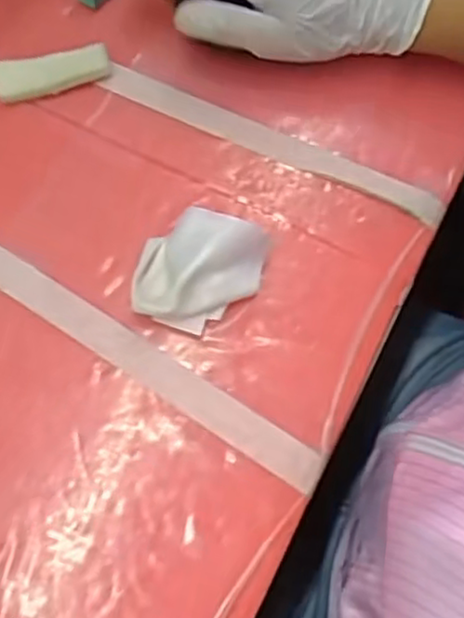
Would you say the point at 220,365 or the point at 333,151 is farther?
the point at 333,151

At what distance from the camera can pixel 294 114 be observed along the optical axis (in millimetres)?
398

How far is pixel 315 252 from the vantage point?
0.370 metres

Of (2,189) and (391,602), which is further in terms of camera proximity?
(2,189)

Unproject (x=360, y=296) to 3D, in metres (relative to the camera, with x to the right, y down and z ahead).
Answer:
(0.067, -0.007, 0.363)

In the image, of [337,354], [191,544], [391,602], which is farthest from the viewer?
[337,354]

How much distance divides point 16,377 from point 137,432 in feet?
0.217

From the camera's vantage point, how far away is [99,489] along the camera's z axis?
318mm

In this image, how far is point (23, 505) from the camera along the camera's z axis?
31.3cm

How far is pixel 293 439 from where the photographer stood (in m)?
0.333

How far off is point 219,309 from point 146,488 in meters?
0.094

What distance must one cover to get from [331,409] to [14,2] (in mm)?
319

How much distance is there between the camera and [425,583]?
0.770ft

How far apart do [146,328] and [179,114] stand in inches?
5.22

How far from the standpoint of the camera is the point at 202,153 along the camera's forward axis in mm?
386

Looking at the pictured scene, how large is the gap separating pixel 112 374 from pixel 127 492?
5.7 cm

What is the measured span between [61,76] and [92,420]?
0.660 feet

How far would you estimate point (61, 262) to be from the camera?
359 mm

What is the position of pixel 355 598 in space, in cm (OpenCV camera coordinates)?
(6.2, 14.5, 35.8)

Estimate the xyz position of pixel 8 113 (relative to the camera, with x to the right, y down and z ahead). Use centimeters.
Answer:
(-13.0, -11.4, 38.8)

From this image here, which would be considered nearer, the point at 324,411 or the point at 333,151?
the point at 324,411

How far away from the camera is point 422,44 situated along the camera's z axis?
39.5cm

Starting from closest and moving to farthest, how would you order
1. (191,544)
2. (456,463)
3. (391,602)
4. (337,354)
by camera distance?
(391,602), (456,463), (191,544), (337,354)
